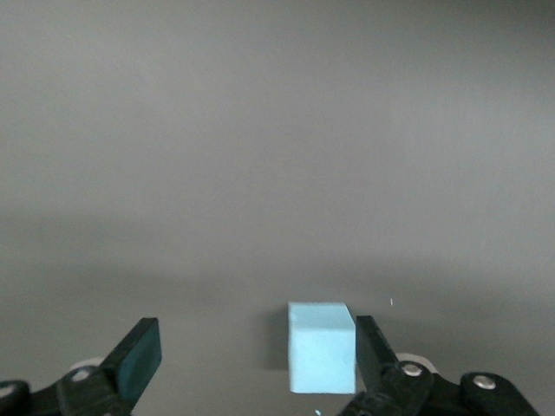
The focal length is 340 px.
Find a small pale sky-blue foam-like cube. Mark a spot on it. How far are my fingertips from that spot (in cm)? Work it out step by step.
Where the fingertips would meet: pixel (259, 338), depth ≈ 16.4 cm
Small pale sky-blue foam-like cube: pixel (323, 347), depth ≈ 29.8 cm
Ahead = object depth - fingertip depth = 29.8 - 16.4 = 13.4 cm
Right of the fingertips ≈ 4.8 cm
Down from the fingertips ≈ 5.9 cm
Total distance = √(ahead² + right² + down²) = √(13.4² + 4.8² + 5.9²) = 15.4 cm
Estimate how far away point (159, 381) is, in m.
0.366
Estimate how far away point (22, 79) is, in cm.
32.5
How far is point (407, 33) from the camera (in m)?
0.316
